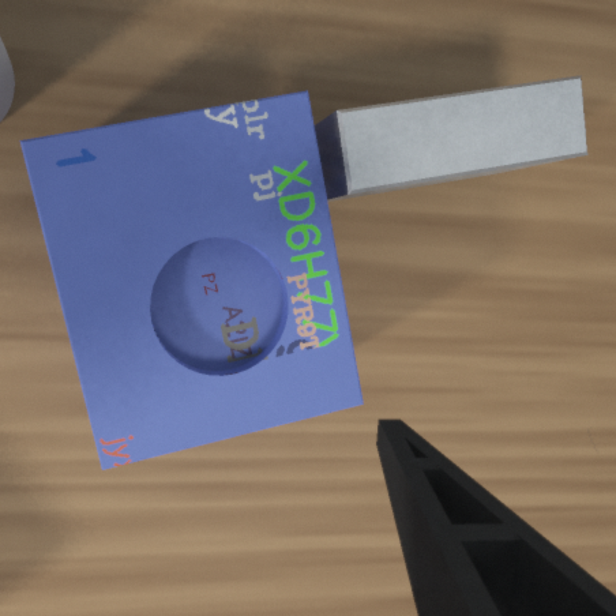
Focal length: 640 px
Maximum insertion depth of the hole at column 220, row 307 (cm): 0.6 cm
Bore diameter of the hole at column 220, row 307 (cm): 3.0 cm
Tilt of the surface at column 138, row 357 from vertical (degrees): 90 degrees
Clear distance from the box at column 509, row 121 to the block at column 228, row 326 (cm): 0.5 cm
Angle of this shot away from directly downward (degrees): 16 degrees
